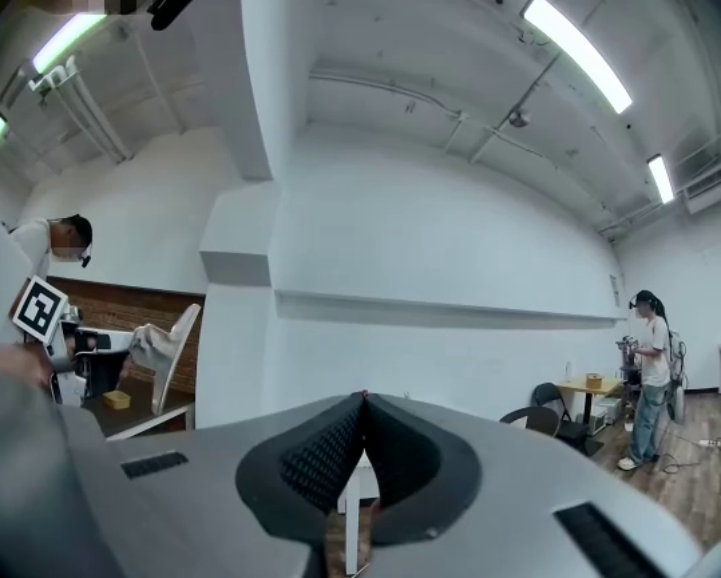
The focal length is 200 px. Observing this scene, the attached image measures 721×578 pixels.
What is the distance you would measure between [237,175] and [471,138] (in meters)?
2.139

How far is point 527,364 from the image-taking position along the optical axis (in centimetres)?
156.2

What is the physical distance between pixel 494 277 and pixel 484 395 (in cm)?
99.2

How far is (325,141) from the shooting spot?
1.546 metres

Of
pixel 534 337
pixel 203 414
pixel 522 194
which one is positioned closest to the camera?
pixel 203 414

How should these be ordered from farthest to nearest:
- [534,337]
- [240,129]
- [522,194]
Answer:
[522,194]
[534,337]
[240,129]

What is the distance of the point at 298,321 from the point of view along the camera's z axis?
1.307 meters

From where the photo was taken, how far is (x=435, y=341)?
1.443 metres

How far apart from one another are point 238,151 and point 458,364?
2.060 meters

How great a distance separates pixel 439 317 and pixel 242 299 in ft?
4.518

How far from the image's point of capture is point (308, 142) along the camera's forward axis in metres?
1.510

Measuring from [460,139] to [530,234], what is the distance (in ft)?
4.056

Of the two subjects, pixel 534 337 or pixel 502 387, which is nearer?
pixel 502 387

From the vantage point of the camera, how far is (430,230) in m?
1.483

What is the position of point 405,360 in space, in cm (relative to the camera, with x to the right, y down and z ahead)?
(32.3, 50.9, 137.0)

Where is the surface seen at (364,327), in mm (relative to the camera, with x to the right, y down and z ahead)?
(28, 263, 1375)

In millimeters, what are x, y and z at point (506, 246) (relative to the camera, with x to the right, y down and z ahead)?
(1349, -396, 1618)

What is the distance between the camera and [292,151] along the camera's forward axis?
1.439 meters

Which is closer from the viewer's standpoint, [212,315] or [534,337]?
[212,315]

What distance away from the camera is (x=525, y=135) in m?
1.524

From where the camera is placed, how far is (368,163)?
5.086 feet

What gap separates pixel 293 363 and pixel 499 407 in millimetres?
1761
